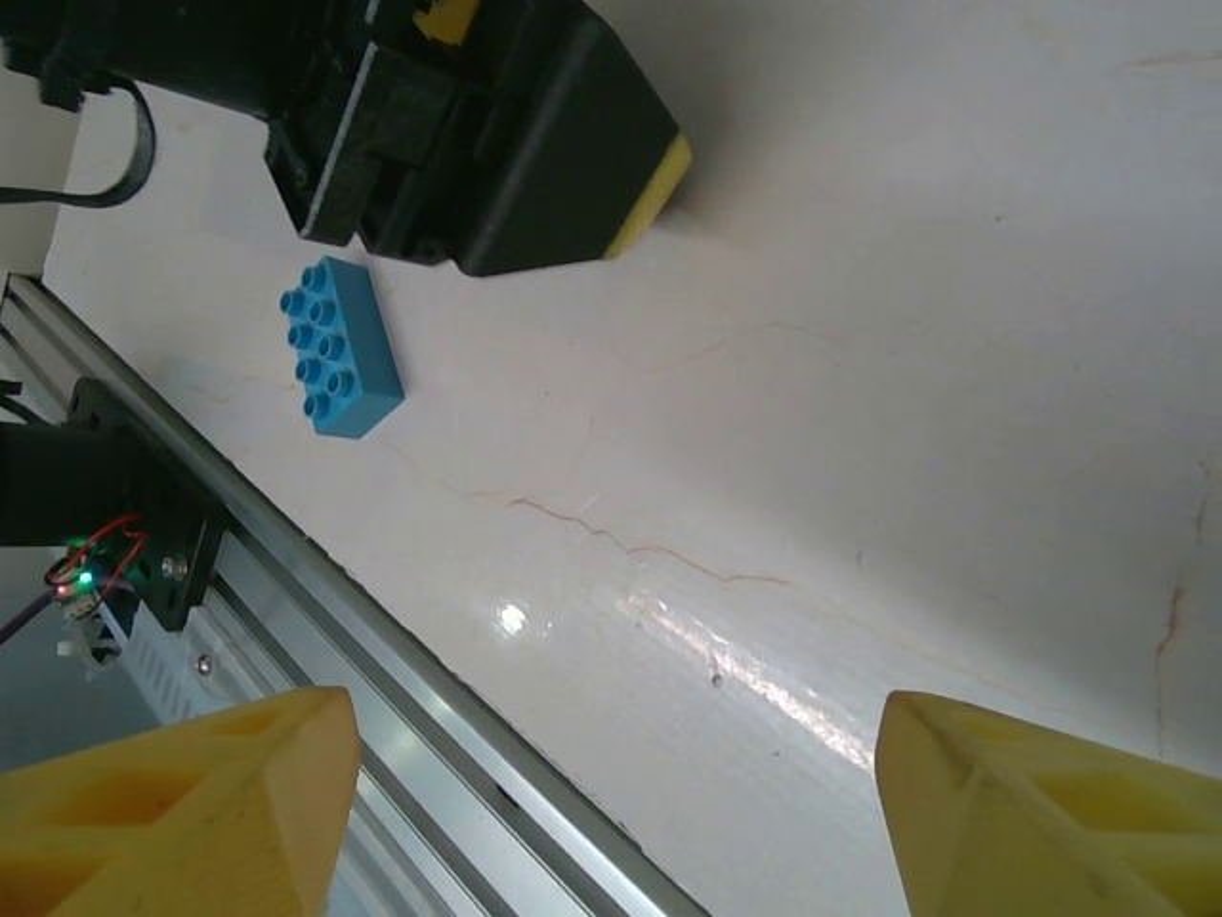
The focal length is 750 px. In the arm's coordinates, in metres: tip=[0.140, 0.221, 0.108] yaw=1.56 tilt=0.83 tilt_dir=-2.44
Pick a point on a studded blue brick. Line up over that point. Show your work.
Studded blue brick: pixel (340, 348)
Spot straight below the gripper: (866, 648)
Gap right in the picture ~ -0.182 m
Gap up in the picture ~ 0.096 m
Picture right, in the arm's axes = (cos(yaw), sin(yaw)) = (cos(1.56), sin(1.56)) = (0.011, 1.000)
Picture up, in the arm's axes = (-sin(yaw), cos(yaw)) = (-1.000, 0.011)
Move = gap right * picture right + gap up * picture up = -0.182 * (0.011, 1.000) + 0.096 * (-1.000, 0.011) = (-0.098, -0.181) m
Goal = tip + move = (0.140, 0.221) + (-0.098, -0.181) = (0.042, 0.040) m
Length of the move = sqrt((-0.098)**2 + (-0.181)**2) = 0.206 m
Lined up to begin with (within 0.02 m)? 0.206 >= 0.02, so no
